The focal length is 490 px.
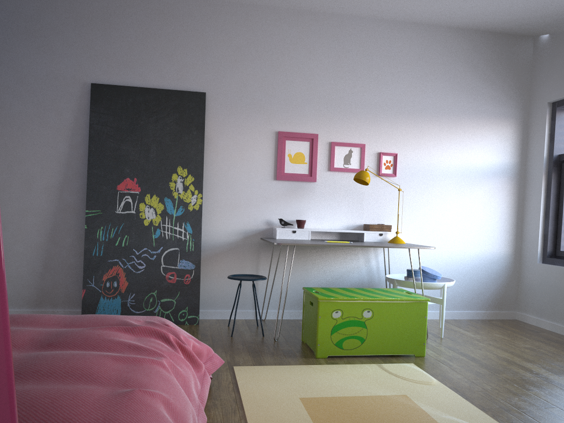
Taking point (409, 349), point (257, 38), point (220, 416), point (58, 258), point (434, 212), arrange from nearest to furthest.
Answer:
point (220, 416)
point (409, 349)
point (58, 258)
point (257, 38)
point (434, 212)

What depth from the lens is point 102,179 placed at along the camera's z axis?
4117 mm

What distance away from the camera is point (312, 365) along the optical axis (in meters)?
3.10

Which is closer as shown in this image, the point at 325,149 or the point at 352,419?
the point at 352,419

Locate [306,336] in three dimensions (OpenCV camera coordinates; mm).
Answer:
(181, 932, 3600)

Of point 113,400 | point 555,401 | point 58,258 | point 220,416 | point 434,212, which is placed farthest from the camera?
point 434,212

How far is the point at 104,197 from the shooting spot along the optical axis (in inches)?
161

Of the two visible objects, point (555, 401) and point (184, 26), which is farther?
point (184, 26)

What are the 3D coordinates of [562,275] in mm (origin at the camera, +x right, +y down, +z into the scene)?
(2512, 571, 4354)

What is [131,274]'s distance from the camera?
408 cm

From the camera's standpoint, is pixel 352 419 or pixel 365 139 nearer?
pixel 352 419

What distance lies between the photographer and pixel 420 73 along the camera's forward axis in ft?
15.5

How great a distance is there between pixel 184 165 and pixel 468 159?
8.96ft

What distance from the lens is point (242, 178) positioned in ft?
14.5

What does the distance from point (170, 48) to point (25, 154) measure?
4.97ft

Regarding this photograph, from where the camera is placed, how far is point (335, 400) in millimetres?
2510

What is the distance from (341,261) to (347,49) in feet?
6.44

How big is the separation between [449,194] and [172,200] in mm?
2639

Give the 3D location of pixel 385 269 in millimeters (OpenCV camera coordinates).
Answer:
(971, 540, 4550)

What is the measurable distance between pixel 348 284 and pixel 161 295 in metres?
1.72

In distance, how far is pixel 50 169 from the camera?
4148 mm

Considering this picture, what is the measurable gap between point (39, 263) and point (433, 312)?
3.64 m

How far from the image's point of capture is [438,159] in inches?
188
